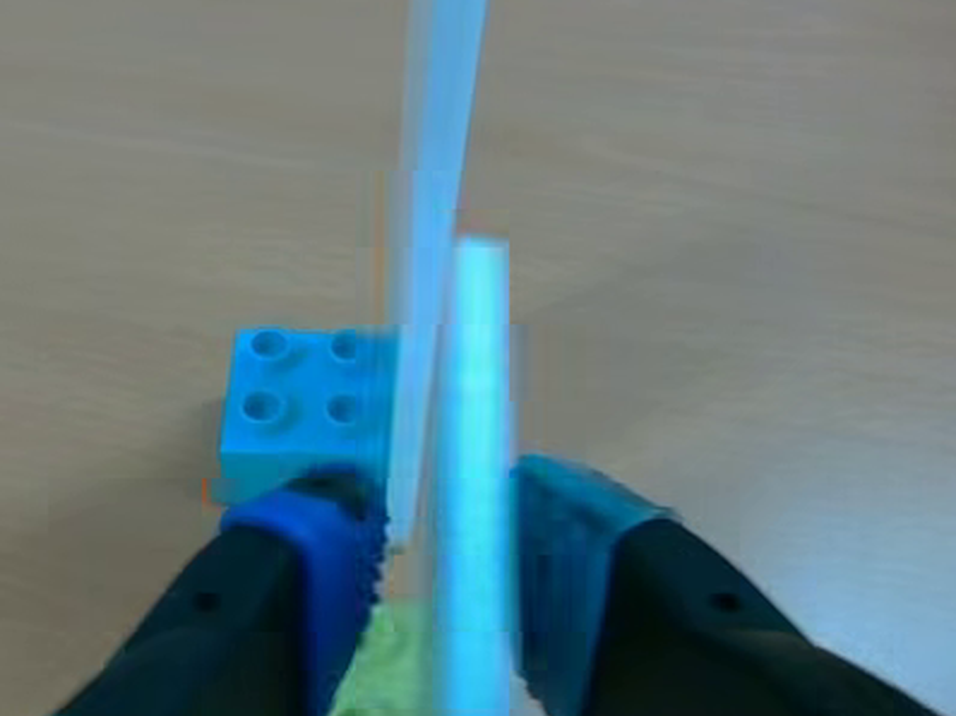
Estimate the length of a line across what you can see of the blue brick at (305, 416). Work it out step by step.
Real size ~ 2.8 cm
Endpoints: (223, 415), (387, 418)
Size in the image = sqrt((387 - 223)**2 + (418 - 415)**2) = 164 px
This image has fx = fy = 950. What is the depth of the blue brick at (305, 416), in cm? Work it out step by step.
Distance = focal length * real size / size in the image = 950 * 2.8 / 164 = 16.2 cm
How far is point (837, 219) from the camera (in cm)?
24.9
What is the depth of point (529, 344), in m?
0.220
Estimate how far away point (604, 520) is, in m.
0.120
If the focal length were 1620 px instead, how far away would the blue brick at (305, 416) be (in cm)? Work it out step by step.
Distance = focal length * real size / size in the image = 1620 * 2.8 / 164 = 27.7 cm
